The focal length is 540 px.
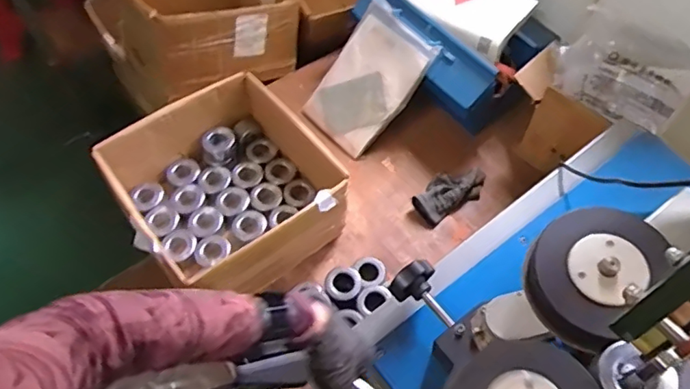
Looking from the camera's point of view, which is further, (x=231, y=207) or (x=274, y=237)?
(x=231, y=207)

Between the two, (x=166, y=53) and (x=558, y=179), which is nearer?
(x=558, y=179)

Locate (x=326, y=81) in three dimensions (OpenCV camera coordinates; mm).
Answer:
(-39, -239, 1140)

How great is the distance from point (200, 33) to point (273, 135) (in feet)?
0.806

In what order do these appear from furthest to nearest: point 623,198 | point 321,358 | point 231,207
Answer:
point 231,207 → point 623,198 → point 321,358

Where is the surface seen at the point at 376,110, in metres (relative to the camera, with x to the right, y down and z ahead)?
(0.063, -0.170, 1.085)

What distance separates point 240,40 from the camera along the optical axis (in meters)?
1.107

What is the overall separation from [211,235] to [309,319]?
1.604ft

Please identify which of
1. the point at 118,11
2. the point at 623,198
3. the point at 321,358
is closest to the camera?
the point at 321,358

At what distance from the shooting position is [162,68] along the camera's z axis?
43.01 inches

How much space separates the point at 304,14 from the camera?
3.822ft

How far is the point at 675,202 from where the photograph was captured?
682mm

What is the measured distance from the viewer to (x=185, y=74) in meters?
1.122

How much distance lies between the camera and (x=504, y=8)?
1.027 meters

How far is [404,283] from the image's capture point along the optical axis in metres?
0.686

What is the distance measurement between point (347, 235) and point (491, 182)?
322mm

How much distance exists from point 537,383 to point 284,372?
0.229 meters

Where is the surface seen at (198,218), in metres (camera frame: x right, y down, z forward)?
(-0.269, 0.044, 0.990)

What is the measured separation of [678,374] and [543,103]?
2.021ft

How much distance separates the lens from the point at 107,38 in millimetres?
1445

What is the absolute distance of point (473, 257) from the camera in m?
0.791

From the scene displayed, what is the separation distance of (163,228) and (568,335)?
0.714m

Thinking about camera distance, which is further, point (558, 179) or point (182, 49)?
point (182, 49)
